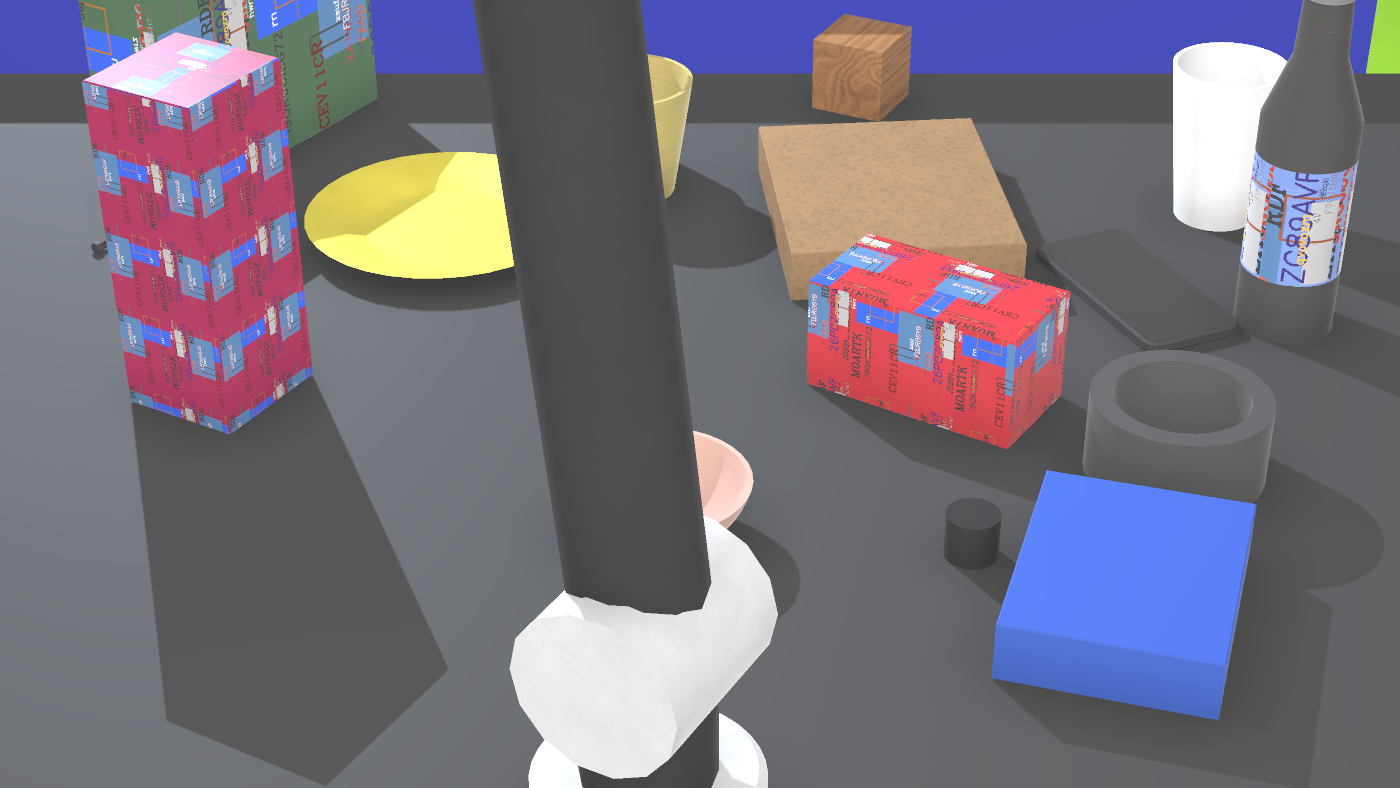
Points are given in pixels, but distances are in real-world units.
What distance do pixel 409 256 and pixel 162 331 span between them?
22.8cm

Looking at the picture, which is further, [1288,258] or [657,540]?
[1288,258]

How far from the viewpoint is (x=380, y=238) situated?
5.042ft

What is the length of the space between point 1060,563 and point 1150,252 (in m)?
0.393

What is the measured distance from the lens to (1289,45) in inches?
75.54

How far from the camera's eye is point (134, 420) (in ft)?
4.445

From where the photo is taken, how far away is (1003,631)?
44.59 inches

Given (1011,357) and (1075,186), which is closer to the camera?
(1011,357)

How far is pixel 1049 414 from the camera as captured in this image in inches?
53.44

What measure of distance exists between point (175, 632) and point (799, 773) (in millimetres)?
330

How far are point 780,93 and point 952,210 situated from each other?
27.8 cm

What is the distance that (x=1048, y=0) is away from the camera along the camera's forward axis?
74.78 inches

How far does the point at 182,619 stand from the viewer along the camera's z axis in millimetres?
1193

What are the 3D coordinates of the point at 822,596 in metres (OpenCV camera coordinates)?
(0.063, 0.105, 1.208)

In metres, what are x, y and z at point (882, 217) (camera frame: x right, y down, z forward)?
(0.117, -0.113, 1.496)

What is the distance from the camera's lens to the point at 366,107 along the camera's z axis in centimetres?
172.0

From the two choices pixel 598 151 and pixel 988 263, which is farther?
pixel 988 263
